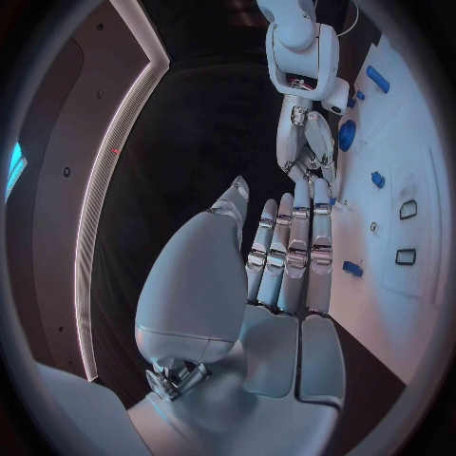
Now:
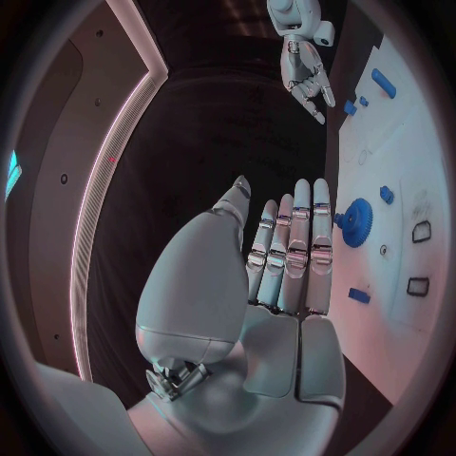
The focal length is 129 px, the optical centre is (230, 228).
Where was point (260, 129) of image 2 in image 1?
[262, 118]
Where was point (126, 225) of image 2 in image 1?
[130, 215]
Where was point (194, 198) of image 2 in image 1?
[197, 185]
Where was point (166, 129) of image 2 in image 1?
[168, 119]
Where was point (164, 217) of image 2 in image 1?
[168, 205]
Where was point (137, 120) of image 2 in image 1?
[138, 111]
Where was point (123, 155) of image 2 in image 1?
[125, 146]
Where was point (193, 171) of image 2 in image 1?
[196, 160]
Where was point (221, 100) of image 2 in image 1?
[223, 89]
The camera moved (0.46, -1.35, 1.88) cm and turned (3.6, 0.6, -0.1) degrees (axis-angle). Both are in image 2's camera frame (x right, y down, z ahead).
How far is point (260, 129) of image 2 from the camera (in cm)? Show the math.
Match in image 1: (262, 118)
Lens distortion: too large to triangulate
Depth ≈ 60.9 cm
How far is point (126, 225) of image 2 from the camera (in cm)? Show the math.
Match in image 1: (130, 215)
Lens distortion: too large to triangulate
Depth ≈ 69.3 cm
